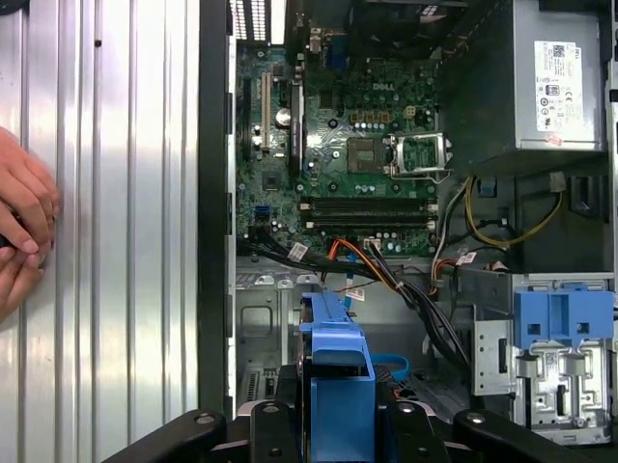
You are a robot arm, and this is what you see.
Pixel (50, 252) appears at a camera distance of 0.437 meters.
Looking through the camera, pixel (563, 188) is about 0.388 meters away.
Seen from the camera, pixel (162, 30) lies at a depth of 0.457 meters.
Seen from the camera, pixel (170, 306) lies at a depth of 0.445 meters.
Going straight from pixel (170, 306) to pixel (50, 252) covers 0.151 meters.
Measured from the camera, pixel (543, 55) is 0.325 meters away.
